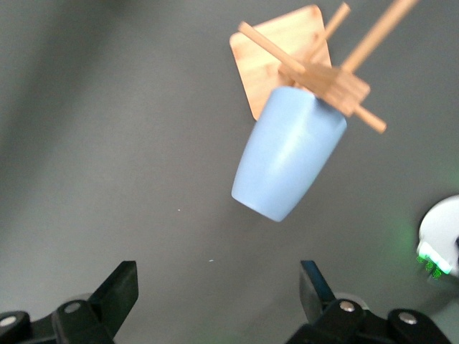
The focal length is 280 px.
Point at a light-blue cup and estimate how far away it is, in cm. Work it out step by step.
Pixel: (297, 132)
Edge pixels: (254, 209), (316, 97)
Size in pixels = √((316 − 254)² + (209 − 97)²) = 128 px
Real size ≈ 10.5 cm
Depth = focal length × real size ÷ size in pixels = 280 × 10.5 ÷ 128 = 23.0 cm
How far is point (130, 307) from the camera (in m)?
0.14
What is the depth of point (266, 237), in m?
0.66
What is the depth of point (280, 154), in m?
0.23
